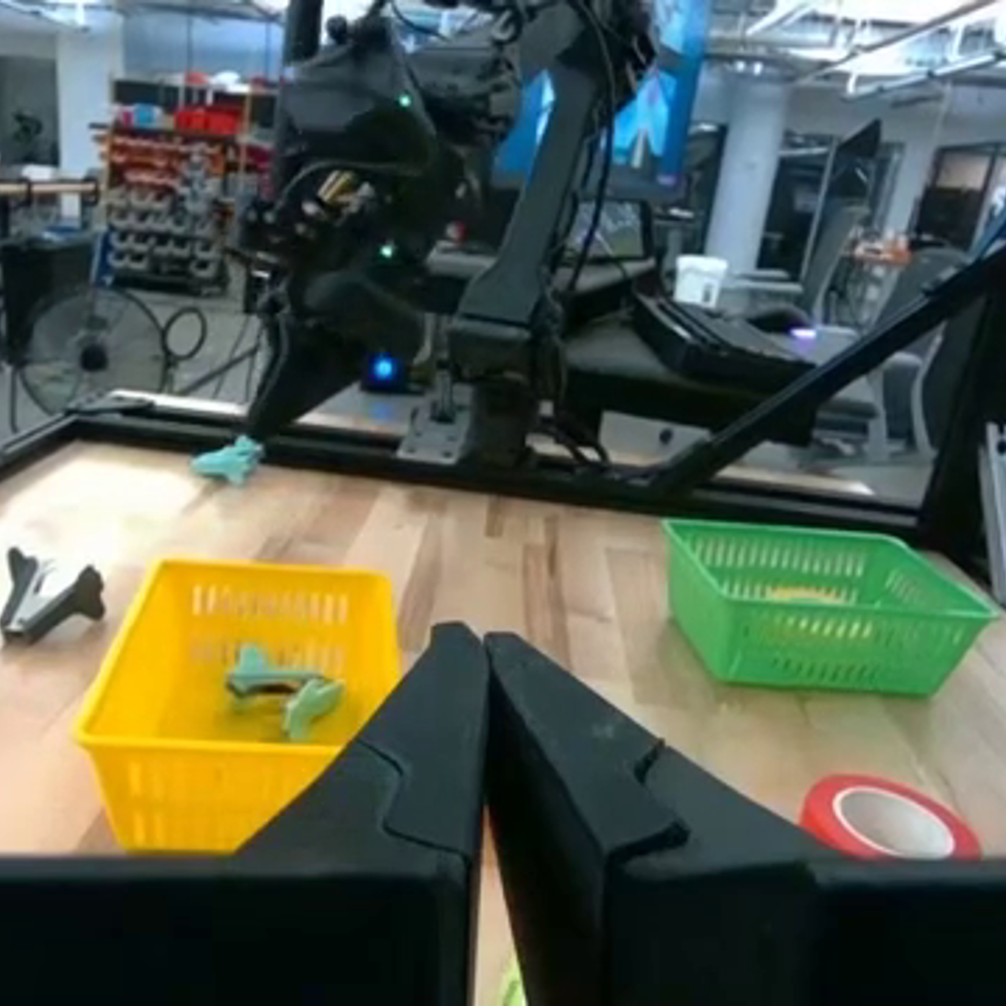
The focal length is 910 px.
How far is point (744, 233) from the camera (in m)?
3.525
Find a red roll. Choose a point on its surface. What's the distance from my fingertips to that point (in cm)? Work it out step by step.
Where the fingertips would meet: at (483, 669), depth ~ 11.0 cm
Red roll: at (873, 814), depth ~ 37.1 cm
Forward = object depth - fingertip depth = 37.1 - 11.0 = 26.1 cm
Right of the fingertips ~ 18.6 cm
Down from the fingertips ~ 10.6 cm
Straight-line distance = sqrt(forward**2 + right**2 + down**2) = sqrt(26.1**2 + 18.6**2 + 10.6**2) = 33.8 cm
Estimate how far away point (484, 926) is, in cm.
33.2
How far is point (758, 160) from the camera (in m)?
3.458
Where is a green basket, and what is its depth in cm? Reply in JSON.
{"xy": [811, 610], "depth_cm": 48.1}
